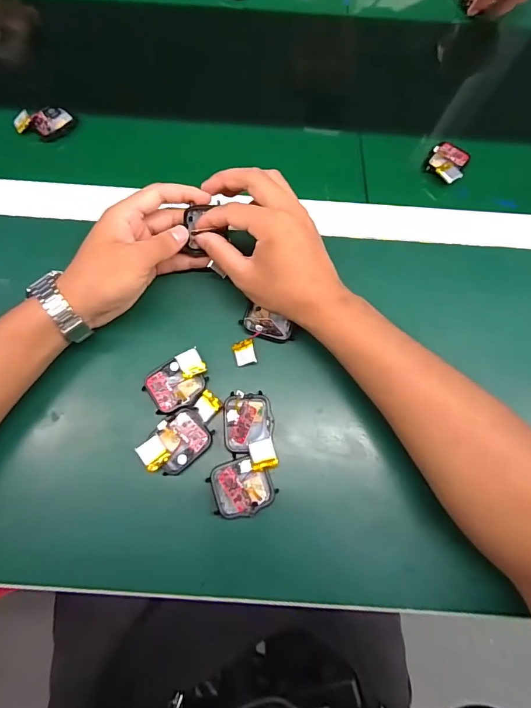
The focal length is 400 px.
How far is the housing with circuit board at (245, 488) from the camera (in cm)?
29.8
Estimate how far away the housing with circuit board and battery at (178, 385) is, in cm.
32.8
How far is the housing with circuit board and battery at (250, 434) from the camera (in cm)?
31.0
